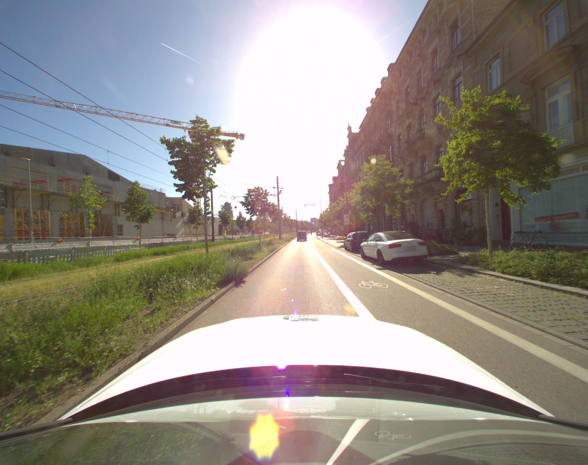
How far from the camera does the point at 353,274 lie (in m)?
7.78

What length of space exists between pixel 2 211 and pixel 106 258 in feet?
30.1

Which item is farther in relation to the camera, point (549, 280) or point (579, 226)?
point (579, 226)

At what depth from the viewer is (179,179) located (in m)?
7.16

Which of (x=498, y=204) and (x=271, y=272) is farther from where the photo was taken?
(x=498, y=204)

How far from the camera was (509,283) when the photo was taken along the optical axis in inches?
216

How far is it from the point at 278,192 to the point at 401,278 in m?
27.4

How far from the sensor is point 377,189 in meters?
17.0

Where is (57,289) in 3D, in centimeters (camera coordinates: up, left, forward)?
(-184, 774, 709)

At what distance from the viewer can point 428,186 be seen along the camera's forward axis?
18.5 meters

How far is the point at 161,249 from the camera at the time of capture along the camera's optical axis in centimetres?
1845

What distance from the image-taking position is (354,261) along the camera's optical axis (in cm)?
1107

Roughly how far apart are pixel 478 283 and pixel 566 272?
5.49 ft

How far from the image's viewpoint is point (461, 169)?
320 inches

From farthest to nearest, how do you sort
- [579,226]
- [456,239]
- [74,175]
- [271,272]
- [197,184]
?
[74,175]
[456,239]
[579,226]
[271,272]
[197,184]

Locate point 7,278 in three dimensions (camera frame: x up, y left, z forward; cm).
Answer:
(-180, 1111, 841)

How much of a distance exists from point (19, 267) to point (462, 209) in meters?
25.1

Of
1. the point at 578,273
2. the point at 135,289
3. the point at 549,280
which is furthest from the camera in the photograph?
the point at 549,280

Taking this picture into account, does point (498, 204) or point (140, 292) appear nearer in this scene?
point (140, 292)

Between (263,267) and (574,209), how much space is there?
533 inches

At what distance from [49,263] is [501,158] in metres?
20.2

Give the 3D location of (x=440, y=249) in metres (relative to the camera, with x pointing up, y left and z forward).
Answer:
(-0.92, -7.24, 11.18)

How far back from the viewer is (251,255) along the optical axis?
13162 mm
